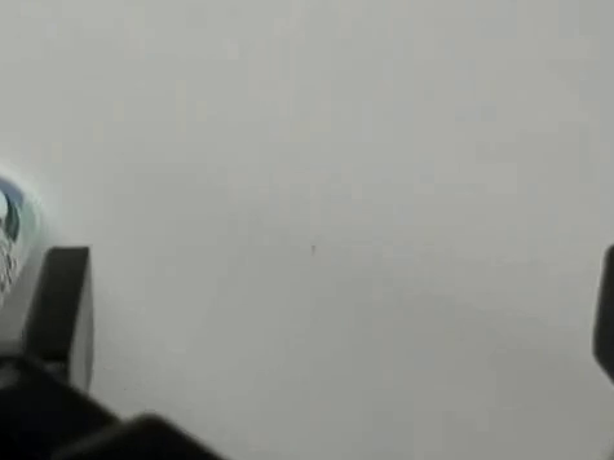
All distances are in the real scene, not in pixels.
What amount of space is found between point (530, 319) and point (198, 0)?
252 mm

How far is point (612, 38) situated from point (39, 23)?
29.8 cm

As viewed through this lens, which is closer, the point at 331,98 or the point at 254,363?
the point at 331,98

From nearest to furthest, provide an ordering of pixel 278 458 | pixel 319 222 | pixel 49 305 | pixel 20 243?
pixel 49 305 < pixel 20 243 < pixel 319 222 < pixel 278 458

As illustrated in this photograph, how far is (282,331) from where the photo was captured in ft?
1.847

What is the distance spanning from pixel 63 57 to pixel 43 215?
0.318 feet

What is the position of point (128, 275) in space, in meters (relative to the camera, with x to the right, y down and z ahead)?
(-0.106, 0.027, 0.558)

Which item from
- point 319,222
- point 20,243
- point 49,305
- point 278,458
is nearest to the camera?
point 49,305

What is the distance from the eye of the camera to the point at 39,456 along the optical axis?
0.098 meters

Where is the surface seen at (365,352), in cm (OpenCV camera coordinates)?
(3.2, 7.0, 56.3)

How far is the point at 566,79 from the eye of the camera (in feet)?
1.640

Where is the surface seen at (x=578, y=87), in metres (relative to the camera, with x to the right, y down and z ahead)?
(0.136, -0.073, 0.501)

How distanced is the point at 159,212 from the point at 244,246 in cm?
5.3

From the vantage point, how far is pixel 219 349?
1.873 feet

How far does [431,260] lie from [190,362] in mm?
156

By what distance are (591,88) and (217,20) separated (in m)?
0.193

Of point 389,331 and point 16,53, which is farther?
point 389,331

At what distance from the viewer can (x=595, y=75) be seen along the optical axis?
19.63 inches

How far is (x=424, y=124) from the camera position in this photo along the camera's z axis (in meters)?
0.513

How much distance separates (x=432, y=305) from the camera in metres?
0.549

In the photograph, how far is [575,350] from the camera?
0.551 metres

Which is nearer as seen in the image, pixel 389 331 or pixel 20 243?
pixel 20 243

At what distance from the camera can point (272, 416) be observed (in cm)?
58.4
